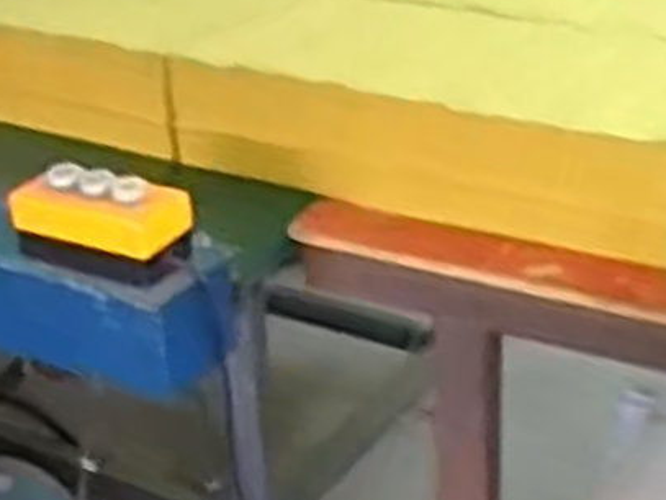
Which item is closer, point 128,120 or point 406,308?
point 406,308

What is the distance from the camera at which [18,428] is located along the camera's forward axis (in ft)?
6.511

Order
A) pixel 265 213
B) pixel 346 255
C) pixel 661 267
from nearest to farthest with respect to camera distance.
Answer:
pixel 661 267, pixel 346 255, pixel 265 213

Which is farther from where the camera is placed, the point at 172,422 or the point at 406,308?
the point at 172,422

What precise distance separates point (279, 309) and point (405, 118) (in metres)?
0.611

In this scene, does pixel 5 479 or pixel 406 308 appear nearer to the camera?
pixel 406 308

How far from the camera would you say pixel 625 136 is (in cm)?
108.3

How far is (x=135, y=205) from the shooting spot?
43.88 inches

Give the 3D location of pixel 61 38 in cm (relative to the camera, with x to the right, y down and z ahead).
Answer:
(-30.5, -23.9, 143.0)

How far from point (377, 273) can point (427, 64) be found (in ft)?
0.903

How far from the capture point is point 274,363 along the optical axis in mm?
1899

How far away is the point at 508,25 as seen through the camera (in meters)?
1.484

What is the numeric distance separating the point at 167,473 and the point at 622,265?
93.0 cm

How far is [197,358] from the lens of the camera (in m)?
1.156

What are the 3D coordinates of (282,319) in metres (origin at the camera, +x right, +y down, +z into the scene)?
(-0.073, 0.101, 1.863)

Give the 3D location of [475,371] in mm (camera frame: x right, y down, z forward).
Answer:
(140, 120, 1232)

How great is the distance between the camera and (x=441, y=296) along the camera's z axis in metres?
1.237

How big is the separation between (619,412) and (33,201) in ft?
3.021

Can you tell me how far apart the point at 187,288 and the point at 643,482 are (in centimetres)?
66.8

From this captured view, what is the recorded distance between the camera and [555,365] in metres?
1.782

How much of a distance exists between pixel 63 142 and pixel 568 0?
25.07 inches

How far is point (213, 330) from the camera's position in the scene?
3.768 feet

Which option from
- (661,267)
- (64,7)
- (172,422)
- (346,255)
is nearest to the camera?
(661,267)
